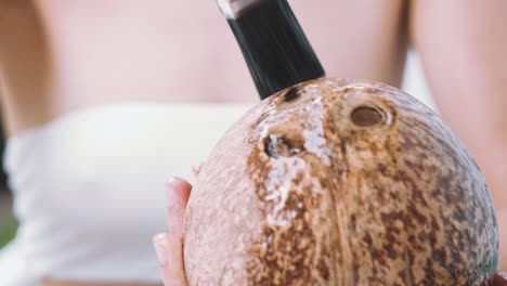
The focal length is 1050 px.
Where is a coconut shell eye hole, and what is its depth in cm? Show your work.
Pixel: (367, 116)
Opposite edges: (350, 116), (384, 117)
Size in pixels = √((384 - 350)² + (117 - 116)²) = 34 px
Actual size ≈ 1.2 cm
Depth = focal length × actual size / size in pixels = 1050 × 1.2 / 34 = 37.1 cm
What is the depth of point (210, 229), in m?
0.371
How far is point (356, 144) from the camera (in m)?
0.363
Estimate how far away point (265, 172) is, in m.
0.364
